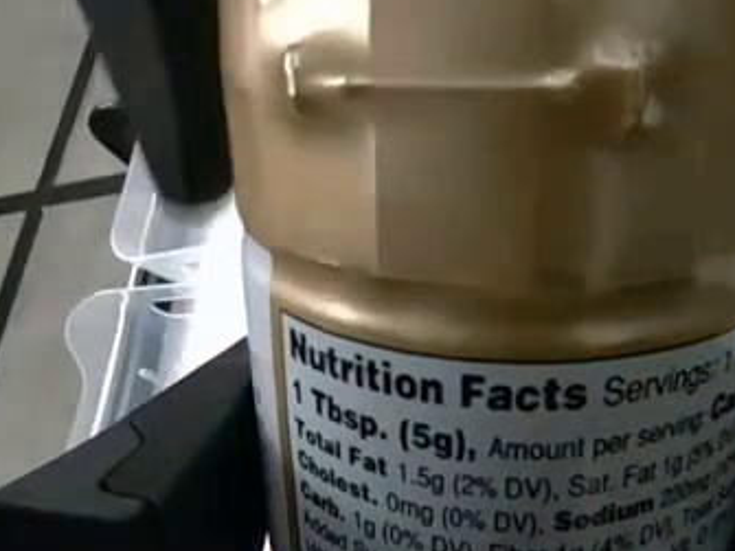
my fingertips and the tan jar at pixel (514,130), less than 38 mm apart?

No.

